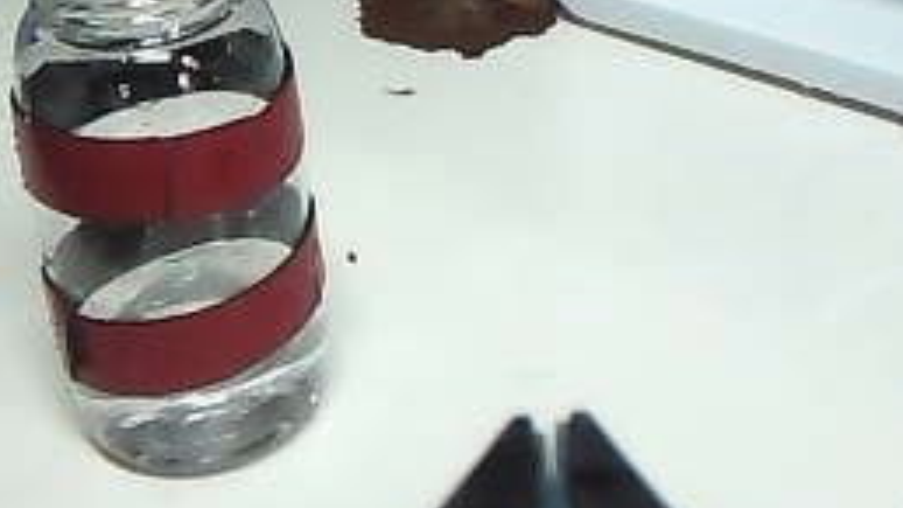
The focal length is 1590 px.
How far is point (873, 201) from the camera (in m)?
0.48
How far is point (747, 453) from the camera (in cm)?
38.5
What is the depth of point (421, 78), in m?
0.56
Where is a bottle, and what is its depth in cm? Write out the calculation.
Position in the image: (162, 138)
Opposite edges: (51, 206), (297, 171)
Span in pixels = √((297 − 51)² + (206 − 171)²) = 248 px
Actual span ≈ 5.4 cm
Distance from the camera = focal length × actual span ÷ span in pixels = 1590 × 5.4 ÷ 248 = 34.6 cm
